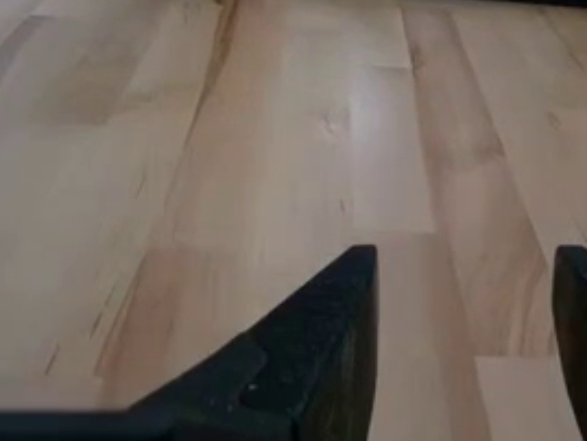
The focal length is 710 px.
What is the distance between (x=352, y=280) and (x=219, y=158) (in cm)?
31.0

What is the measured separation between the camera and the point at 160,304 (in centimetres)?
30.7

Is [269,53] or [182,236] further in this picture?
[269,53]

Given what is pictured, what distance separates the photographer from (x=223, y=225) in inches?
13.73

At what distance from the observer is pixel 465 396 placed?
0.884 ft

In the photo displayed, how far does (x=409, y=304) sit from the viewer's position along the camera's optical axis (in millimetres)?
308

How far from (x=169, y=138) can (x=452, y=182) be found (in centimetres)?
16.1

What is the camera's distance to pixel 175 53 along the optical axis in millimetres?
499

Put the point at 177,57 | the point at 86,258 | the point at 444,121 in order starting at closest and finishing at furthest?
the point at 86,258, the point at 444,121, the point at 177,57

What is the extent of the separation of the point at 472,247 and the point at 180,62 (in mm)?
252

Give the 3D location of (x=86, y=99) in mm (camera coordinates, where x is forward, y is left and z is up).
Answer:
(442, 121, 73)

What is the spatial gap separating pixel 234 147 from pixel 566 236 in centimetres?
18.8

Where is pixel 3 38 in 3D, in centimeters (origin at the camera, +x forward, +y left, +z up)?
(50.7, 19.4, 12.5)

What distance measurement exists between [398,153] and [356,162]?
2.8 centimetres

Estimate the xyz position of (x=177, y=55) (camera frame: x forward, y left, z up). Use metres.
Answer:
(0.499, 0.078, 0.114)

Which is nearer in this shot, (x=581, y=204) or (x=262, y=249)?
(x=262, y=249)

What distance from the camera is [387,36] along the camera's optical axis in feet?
1.786

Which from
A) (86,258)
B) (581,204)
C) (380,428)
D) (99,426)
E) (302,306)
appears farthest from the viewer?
(581,204)

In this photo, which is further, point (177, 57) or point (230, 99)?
point (177, 57)

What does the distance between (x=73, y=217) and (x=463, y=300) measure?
18.6 centimetres

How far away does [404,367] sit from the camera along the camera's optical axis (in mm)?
280

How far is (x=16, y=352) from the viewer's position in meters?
0.287

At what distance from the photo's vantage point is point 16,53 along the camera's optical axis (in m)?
0.490
